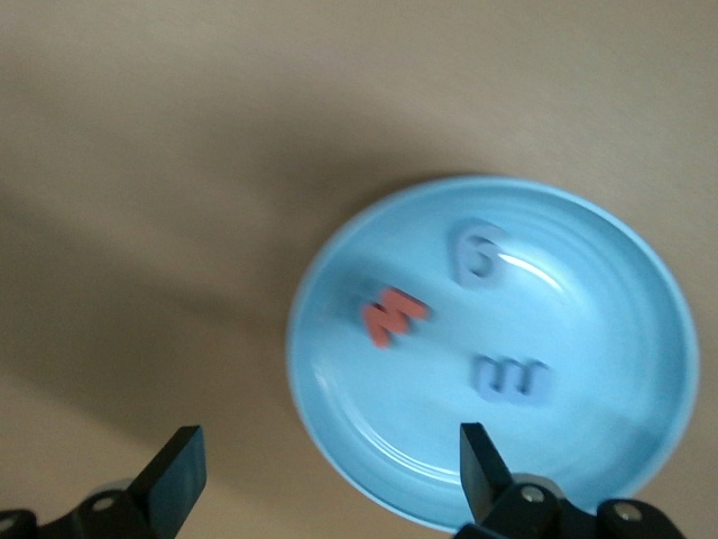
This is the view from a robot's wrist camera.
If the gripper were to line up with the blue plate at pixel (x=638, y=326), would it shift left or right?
right
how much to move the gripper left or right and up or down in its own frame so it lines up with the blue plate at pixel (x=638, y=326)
right by 149 millimeters, up by 27 millimeters
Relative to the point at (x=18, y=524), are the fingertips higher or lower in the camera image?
higher
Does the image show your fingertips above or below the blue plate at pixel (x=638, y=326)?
below
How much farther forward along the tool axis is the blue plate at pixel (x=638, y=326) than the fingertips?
51 millimeters
